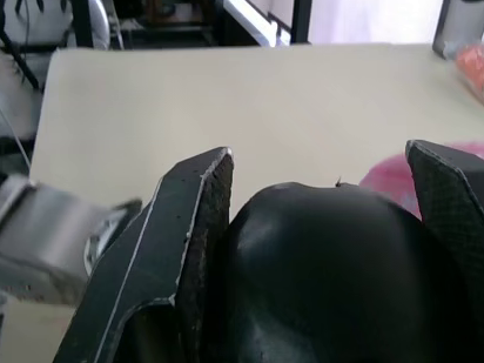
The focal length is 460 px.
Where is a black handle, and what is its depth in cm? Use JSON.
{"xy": [315, 306], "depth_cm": 6.2}
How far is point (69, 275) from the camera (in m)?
0.259
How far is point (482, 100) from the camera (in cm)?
68.2
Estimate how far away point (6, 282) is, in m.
0.263
